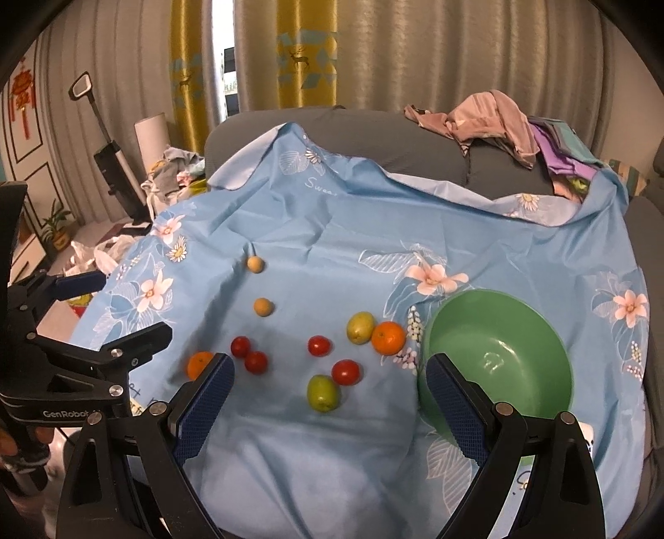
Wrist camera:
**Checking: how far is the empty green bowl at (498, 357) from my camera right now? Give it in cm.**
Close to 29.4 centimeters.

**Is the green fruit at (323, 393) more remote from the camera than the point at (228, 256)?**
No

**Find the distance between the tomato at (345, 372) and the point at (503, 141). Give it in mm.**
It's about 675 millimeters.

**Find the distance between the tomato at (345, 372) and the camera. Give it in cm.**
It's about 27.3 centimeters away.

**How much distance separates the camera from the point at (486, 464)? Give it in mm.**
Approximately 45 millimeters.

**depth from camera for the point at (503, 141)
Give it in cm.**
It's roughly 47.9 centimeters from the lens.

